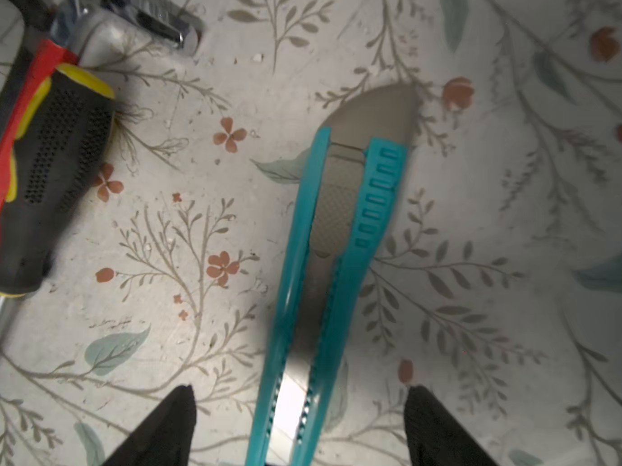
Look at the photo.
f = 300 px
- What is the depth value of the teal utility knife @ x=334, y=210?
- 105 mm
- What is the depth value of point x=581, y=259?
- 118 mm
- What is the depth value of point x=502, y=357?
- 121 mm
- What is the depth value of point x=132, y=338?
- 126 mm
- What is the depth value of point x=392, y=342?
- 122 mm
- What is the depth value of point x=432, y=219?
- 119 mm
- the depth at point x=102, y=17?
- 116 mm
